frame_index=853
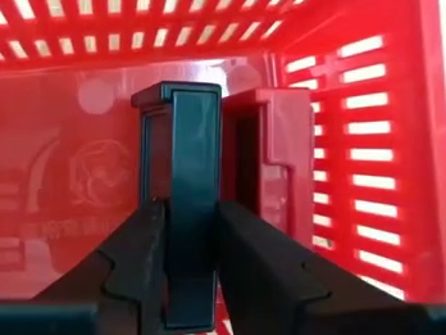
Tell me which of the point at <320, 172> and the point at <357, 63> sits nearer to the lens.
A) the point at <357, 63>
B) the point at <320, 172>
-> A
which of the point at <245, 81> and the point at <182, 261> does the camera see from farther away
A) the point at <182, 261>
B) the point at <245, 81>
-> B
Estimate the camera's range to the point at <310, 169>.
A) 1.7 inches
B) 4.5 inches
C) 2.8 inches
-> B
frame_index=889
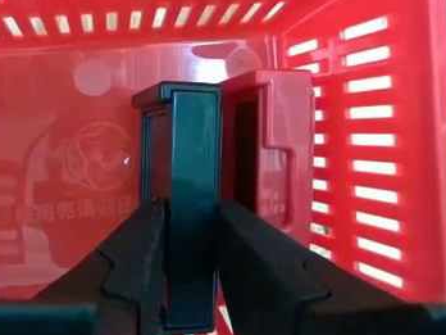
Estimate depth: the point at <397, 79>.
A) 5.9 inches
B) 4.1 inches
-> B
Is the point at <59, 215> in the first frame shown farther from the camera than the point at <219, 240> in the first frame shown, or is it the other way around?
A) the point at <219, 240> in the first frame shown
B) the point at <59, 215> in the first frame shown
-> B
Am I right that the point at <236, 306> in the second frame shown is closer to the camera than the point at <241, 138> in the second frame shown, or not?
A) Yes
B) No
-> A
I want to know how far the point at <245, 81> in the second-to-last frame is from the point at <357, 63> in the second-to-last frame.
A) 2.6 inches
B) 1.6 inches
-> B
